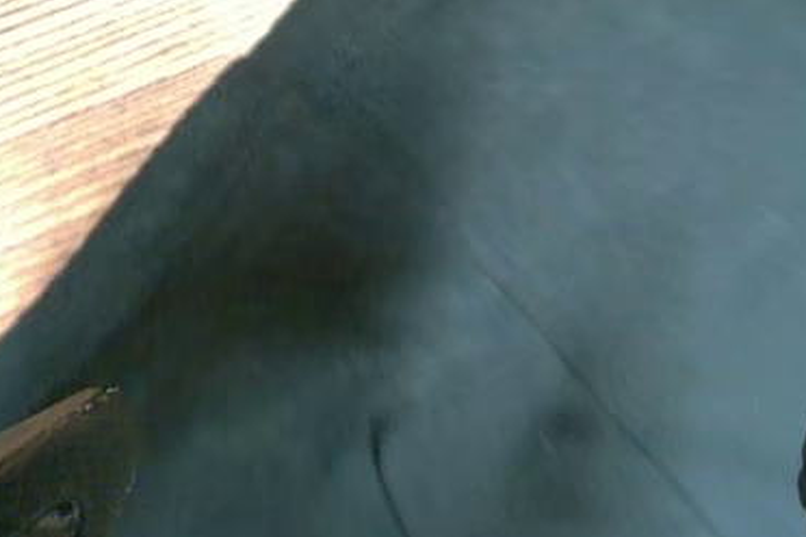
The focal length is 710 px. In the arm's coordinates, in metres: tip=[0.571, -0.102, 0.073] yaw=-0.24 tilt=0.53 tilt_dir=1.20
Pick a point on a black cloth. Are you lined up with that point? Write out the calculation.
Black cloth: at (670, 161)
Where the gripper would land: (442, 340)
Error right in the image ≈ 0.058 m
Error up in the image ≈ 0.045 m
Image right, in the arm's axes = (cos(yaw), sin(yaw)) = (cos(-0.24), sin(-0.24)) = (0.971, -0.238)
Image up, in the arm's axes = (-sin(yaw), cos(yaw)) = (0.238, 0.971)
Move = error right * image right + error up * image up = 0.058 * (0.971, -0.238) + 0.045 * (0.238, 0.971) = (0.067, 0.030) m
Goal = tip + move = (0.571, -0.102) + (0.067, 0.030) = (0.638, -0.072) m
Distance to move = sqrt(0.067^2 + 0.030^2) = 0.073 m
Lined up (within 0.02 m)? 0.073 >= 0.02, so no
